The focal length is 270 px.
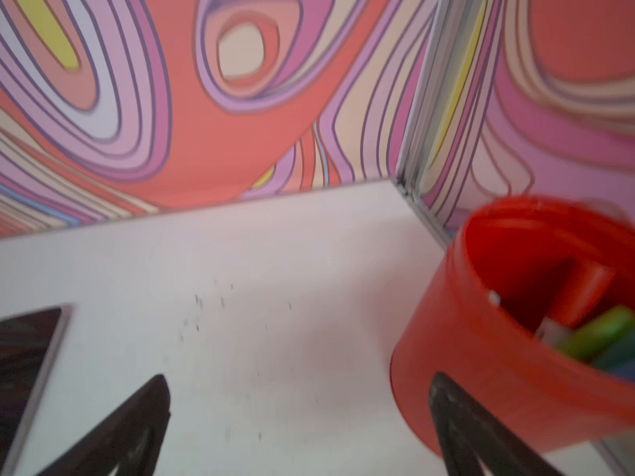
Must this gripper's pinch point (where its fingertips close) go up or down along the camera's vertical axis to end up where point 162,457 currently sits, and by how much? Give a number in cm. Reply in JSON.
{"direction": "down", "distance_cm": 10.5}

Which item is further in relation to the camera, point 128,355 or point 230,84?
point 230,84

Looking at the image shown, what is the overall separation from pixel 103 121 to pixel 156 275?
0.203 metres

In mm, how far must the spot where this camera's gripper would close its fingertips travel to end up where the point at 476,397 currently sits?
96

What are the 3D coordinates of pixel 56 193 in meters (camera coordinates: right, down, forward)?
(-0.383, -0.061, 0.365)

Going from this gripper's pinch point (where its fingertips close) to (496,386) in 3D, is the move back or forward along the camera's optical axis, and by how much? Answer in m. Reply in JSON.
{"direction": "forward", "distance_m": 0.030}

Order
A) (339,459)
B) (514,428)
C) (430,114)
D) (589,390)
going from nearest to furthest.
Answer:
(589,390)
(514,428)
(339,459)
(430,114)

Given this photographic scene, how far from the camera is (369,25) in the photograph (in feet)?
1.111

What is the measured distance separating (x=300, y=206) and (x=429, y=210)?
0.688 ft

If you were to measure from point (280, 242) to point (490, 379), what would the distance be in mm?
265

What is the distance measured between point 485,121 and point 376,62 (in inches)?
6.15

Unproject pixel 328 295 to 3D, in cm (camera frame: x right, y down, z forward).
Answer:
(1.1, 5.9, 29.6)

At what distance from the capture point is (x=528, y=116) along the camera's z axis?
0.285m

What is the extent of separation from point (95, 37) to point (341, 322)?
1.304 ft

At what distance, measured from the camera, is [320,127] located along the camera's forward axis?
40.5 cm

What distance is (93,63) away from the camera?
29.3 centimetres

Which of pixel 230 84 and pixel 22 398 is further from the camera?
pixel 230 84

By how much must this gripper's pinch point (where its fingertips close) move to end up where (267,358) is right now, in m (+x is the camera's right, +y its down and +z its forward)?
(-0.042, 0.055, 0.151)

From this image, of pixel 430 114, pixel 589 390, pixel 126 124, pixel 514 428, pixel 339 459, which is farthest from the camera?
pixel 430 114

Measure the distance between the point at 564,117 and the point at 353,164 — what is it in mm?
260

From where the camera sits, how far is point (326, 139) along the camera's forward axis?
0.417 metres

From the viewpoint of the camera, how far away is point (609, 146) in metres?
0.227

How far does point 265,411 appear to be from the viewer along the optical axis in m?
0.218

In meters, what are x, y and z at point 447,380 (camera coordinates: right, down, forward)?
(0.042, 0.043, 0.089)

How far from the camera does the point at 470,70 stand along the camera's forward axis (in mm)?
346

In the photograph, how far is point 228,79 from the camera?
0.339 m
